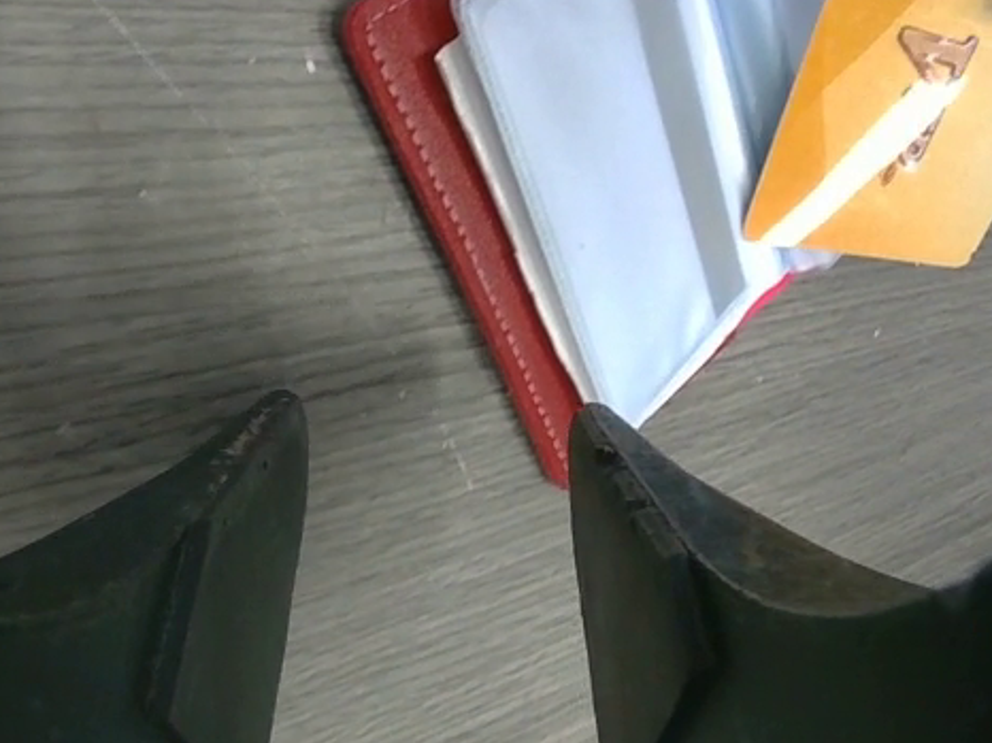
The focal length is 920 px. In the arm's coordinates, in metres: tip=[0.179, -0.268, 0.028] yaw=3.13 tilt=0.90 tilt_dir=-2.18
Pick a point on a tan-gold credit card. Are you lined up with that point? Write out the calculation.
Tan-gold credit card: at (935, 79)
Going straight down, the gripper lands at: (382, 403)
Offset right in the image ≈ 0.101 m
Offset up in the image ≈ 0.058 m
Image right, in the arm's axes = (cos(yaw), sin(yaw)) = (cos(3.13), sin(3.13)) = (-1.000, 0.012)
Image up, in the arm's axes = (-sin(yaw), cos(yaw)) = (-0.012, -1.000)
Move = offset right × image right + offset up × image up = 0.101 × (-1.000, 0.012) + 0.058 × (-0.012, -1.000) = (-0.102, -0.057) m
Target = tip + move = (0.179, -0.268) + (-0.102, -0.057) = (0.077, -0.325) m
Length of the move = √((-0.102)² + (-0.057)²) = 0.117 m
Lined up (within 0.02 m)? 0.117 ≥ 0.02, so no
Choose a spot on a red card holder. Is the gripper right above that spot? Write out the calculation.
Red card holder: at (394, 22)
Going straight down, the gripper lands at: (382, 403)
Offset right in the image ≈ -0.001 m
Offset up in the image ≈ 0.064 m
Image right, in the arm's axes = (cos(yaw), sin(yaw)) = (cos(3.13), sin(3.13)) = (-1.000, 0.012)
Image up, in the arm's axes = (-sin(yaw), cos(yaw)) = (-0.012, -1.000)
Move = offset right × image right + offset up × image up = -0.001 × (-1.000, 0.012) + 0.064 × (-0.012, -1.000) = (0.000, -0.064) m
Target = tip + move = (0.179, -0.268) + (0.000, -0.064) = (0.179, -0.332) m
Length of the move = √(0.000² + (-0.064)²) = 0.064 m
Lined up (within 0.02 m)? 0.064 ≥ 0.02, so no
